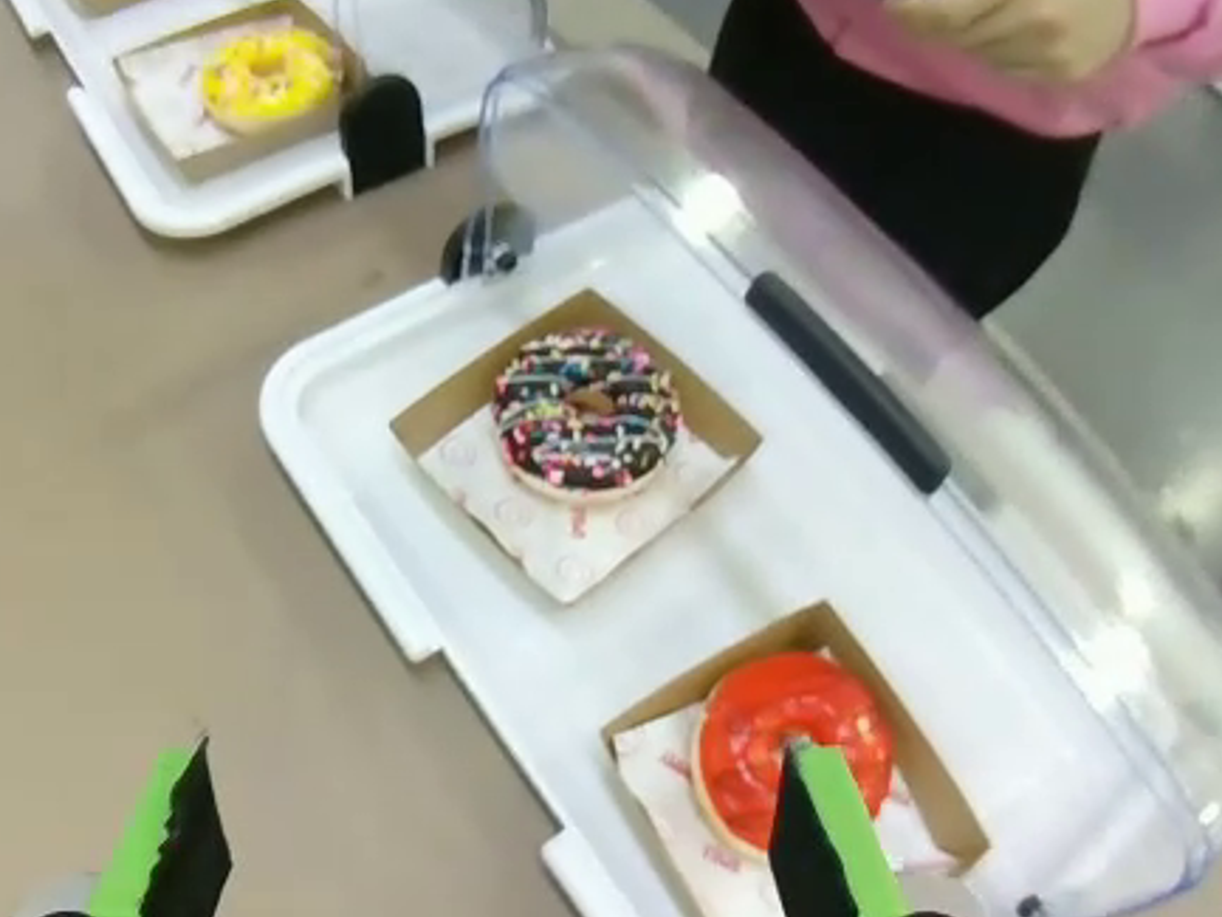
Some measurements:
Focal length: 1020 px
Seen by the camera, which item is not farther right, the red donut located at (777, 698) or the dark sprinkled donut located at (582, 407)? the dark sprinkled donut
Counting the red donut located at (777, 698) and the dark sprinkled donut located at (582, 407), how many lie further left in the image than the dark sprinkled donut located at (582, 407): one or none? none
